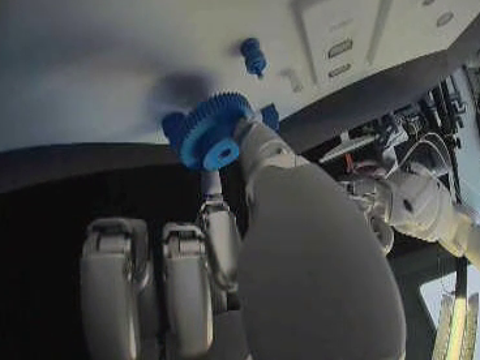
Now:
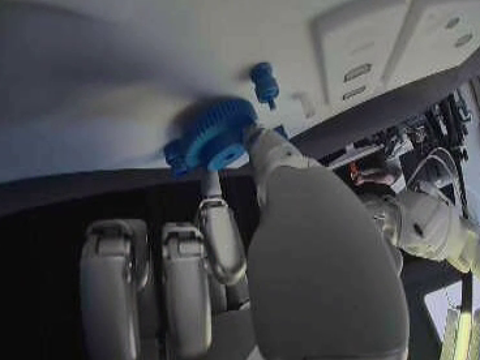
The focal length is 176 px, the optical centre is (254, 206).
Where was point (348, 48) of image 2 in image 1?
[329, 25]
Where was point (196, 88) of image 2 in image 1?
[190, 64]
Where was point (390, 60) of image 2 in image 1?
[373, 38]
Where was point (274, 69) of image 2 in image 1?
[261, 44]
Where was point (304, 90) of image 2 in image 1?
[291, 67]
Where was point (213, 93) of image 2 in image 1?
[205, 68]
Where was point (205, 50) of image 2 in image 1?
[198, 27]
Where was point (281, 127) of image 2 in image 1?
[271, 105]
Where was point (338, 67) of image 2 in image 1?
[321, 43]
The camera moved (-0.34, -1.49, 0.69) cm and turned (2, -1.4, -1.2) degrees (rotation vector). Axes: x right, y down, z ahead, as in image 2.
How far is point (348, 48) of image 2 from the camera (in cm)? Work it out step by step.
Same point in image 1: (329, 25)
Lens distortion: too large to triangulate
Estimated depth ≈ 7.7 cm
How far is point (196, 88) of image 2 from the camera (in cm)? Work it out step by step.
Same point in image 1: (190, 64)
Lens distortion: too large to triangulate
Estimated depth ≈ 8.3 cm
